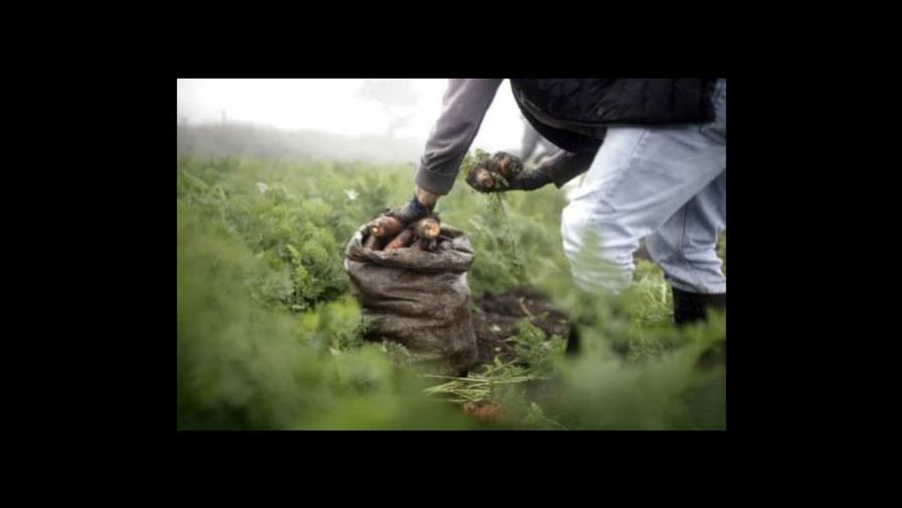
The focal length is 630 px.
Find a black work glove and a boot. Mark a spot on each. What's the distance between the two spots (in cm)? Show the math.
Black work glove: pixel (504, 175), depth: about 183.3 cm
Boot: pixel (695, 305), depth: about 169.2 cm
Offset in the image plane: about 61.7 cm
Depth offset = 183.3 - 169.2 = 14.1 cm
Straight-line distance = sqrt(offset in the image plane^2 + depth offset^2) = sqrt(61.7^2 + 14.1^2) = 63.3 cm
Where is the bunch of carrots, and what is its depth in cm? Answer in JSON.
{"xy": [404, 235], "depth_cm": 187.6}
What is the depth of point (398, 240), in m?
1.868
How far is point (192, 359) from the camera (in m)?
1.150
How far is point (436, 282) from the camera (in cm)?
186.2
